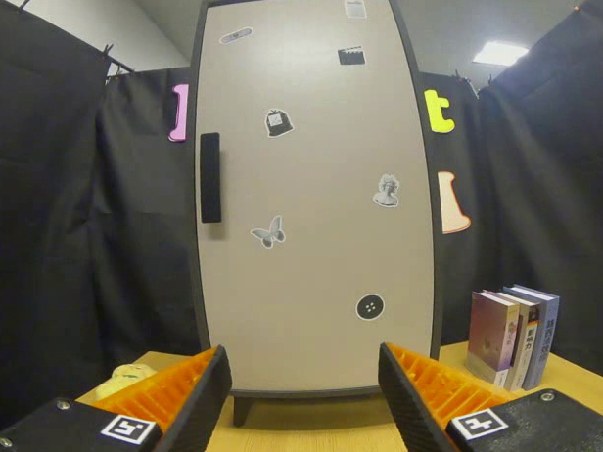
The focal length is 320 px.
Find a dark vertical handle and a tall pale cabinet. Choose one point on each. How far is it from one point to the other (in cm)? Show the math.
Dark vertical handle: pixel (209, 178), depth ≈ 42.7 cm
Tall pale cabinet: pixel (314, 193), depth ≈ 43.5 cm
Gap across the image ≈ 14.7 cm
Depth gap = 43.5 − 42.7 = 0.8 cm
Total distance = √(gap across the image² + depth gap²) = √(14.7² + 0.8²) = 14.7 cm
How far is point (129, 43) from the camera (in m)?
1.871
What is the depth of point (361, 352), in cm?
42.4
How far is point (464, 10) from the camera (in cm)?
212.7
